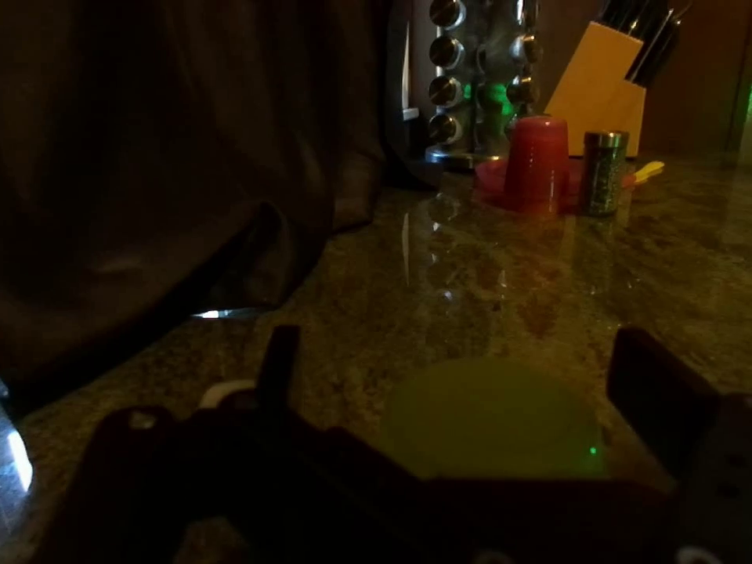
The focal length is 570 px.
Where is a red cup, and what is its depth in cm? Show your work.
Pixel: (538, 151)
Opposite edges: (506, 163), (569, 167)
Size in pixels = sqrt((569 - 506)^2 + (167 - 163)^2) = 63 px
True size: about 7.0 cm
Depth = focal length * true size / size in pixels = 570 * 7.0 / 63 = 63.3 cm
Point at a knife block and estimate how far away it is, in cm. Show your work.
Pixel: (597, 100)
Opposite edges: (557, 85), (645, 96)
Size in pixels = sqrt((645 - 557)^2 + (96 - 85)^2) = 89 px
True size: about 14.1 cm
Depth = focal length * true size / size in pixels = 570 * 14.1 / 89 = 90.3 cm
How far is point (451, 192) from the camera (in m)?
0.80
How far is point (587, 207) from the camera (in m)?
0.65
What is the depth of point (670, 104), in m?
1.00
